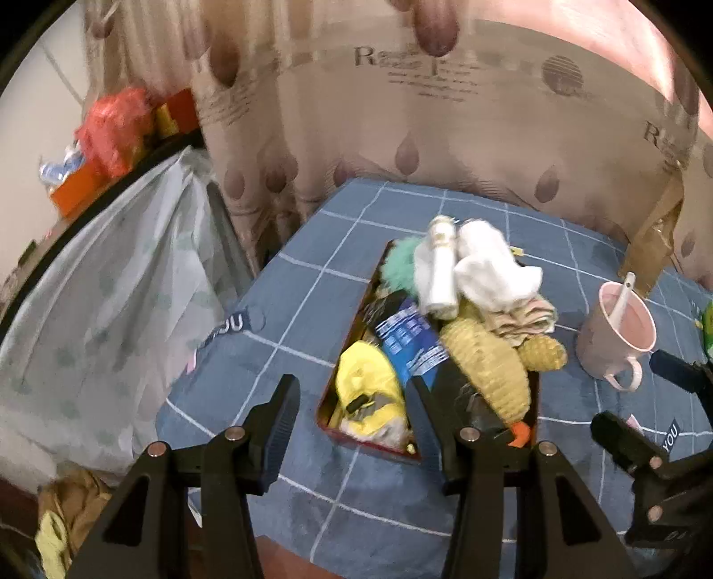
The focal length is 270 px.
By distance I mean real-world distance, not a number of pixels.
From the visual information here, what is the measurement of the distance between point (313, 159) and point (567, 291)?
537mm

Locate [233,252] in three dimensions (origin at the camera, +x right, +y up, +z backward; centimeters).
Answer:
(-35.8, 16.4, -75.8)

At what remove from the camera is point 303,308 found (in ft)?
1.089

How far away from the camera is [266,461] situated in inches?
2.67

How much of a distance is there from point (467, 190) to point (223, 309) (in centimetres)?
65.9

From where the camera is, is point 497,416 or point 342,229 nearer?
point 497,416

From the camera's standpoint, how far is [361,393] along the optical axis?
196 mm

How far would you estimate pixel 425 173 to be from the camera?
48.8cm

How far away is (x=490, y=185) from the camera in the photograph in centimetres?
44.7

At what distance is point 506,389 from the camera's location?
0.535 feet

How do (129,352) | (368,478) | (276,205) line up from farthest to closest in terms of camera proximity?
(276,205)
(129,352)
(368,478)

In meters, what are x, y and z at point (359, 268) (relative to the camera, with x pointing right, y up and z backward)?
(0.010, 0.052, -0.369)

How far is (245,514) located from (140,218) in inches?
27.19

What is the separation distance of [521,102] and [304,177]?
465mm

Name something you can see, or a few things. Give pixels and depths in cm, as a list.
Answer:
- blue-and-black packet (410,343): 20.1 cm
- rolled white cloth (439,271): 20.2 cm

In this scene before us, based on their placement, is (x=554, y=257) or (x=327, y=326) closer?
(x=327, y=326)

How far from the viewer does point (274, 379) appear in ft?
0.898

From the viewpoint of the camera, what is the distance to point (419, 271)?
0.251 metres
